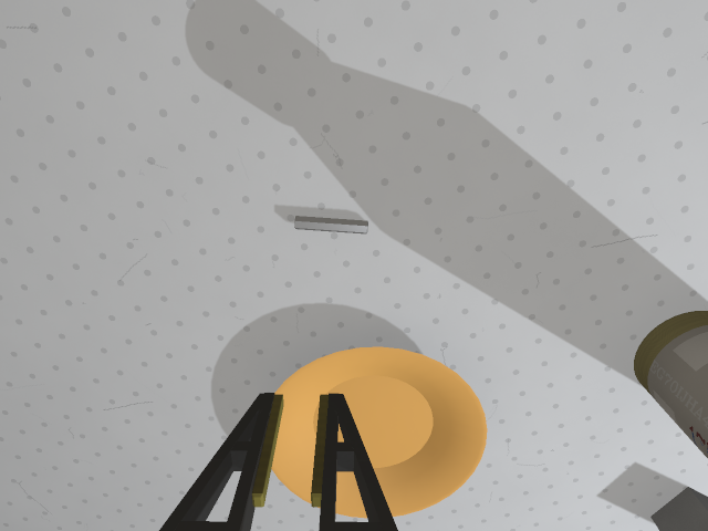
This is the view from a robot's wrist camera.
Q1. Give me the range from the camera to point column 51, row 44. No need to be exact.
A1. About 21 cm.

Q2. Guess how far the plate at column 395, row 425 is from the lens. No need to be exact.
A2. About 30 cm.

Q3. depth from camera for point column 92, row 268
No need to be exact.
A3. About 26 cm.

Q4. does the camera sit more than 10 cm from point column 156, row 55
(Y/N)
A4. Y.

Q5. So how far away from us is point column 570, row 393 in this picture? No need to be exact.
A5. About 29 cm.

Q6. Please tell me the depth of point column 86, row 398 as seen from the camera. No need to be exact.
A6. About 30 cm.

